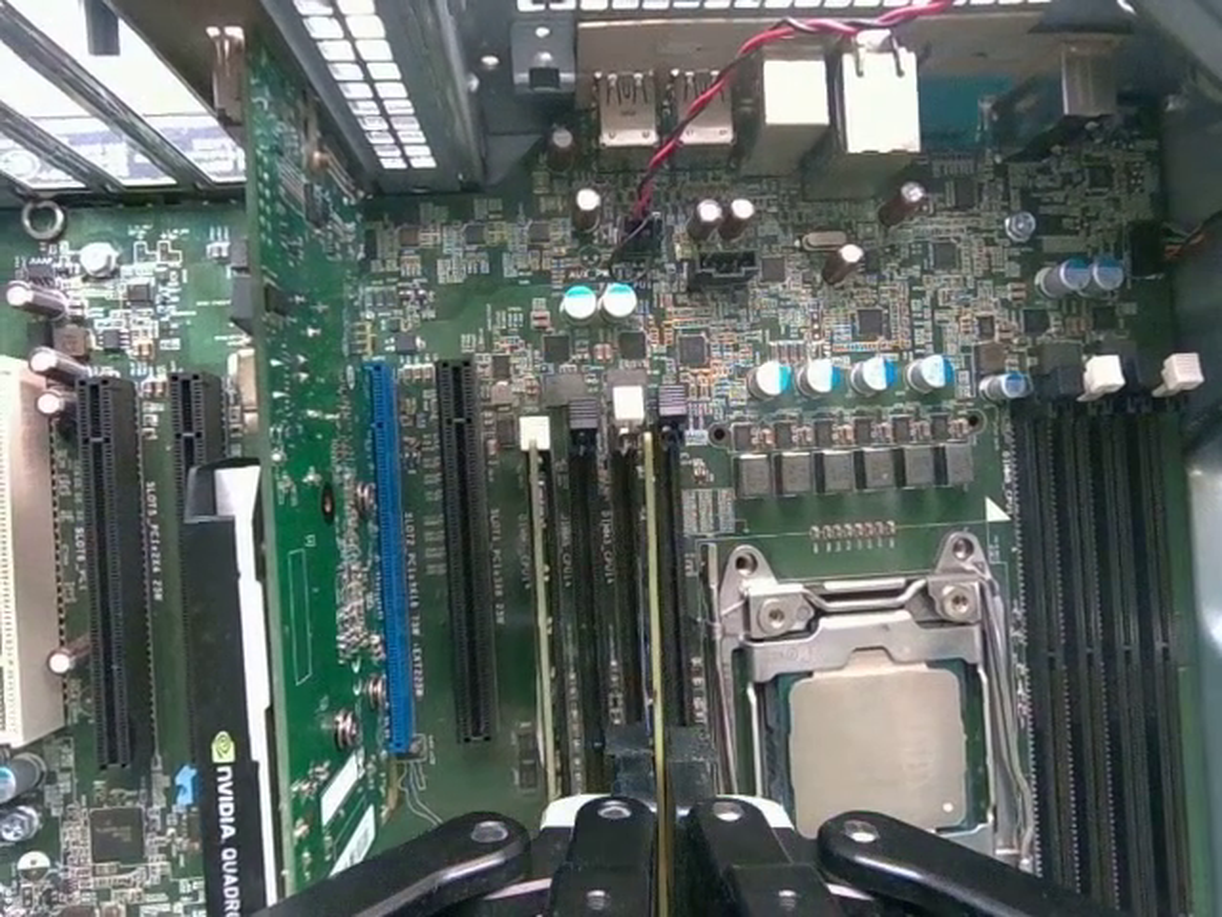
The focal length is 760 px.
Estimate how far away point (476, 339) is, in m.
0.185
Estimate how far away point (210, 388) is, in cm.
17.5
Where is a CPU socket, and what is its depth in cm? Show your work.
Pixel: (867, 717)
Opposite edges: (714, 714), (1013, 695)
Size in pixels = √((1013 - 714)² + (714 - 695)²) = 300 px
Actual size ≈ 7.7 cm
Depth = focal length × actual size / size in pixels = 760 × 7.7 / 300 = 19.5 cm
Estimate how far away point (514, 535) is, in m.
0.185
